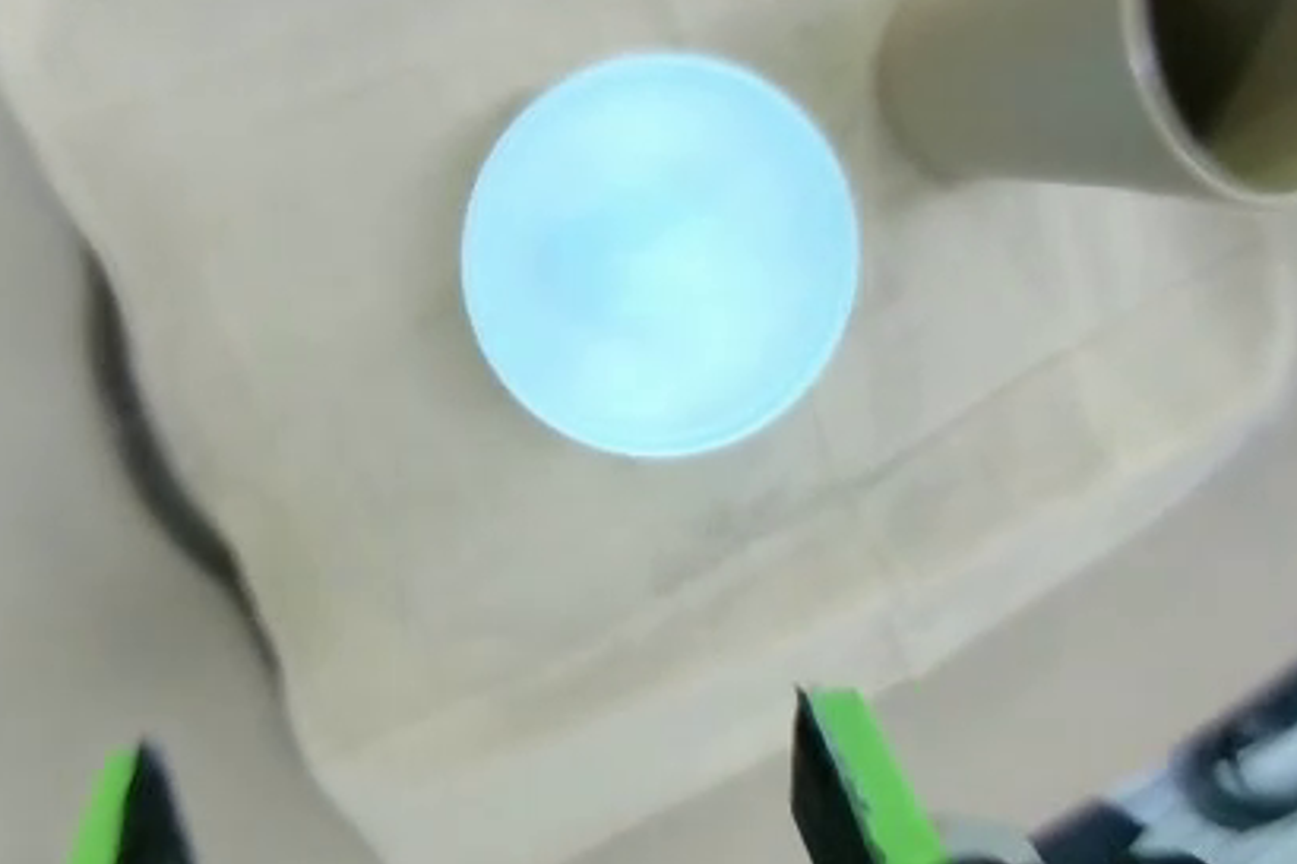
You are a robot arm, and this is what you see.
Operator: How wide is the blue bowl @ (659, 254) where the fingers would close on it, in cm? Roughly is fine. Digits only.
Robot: 12
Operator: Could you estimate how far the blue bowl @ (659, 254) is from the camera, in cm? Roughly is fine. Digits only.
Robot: 33
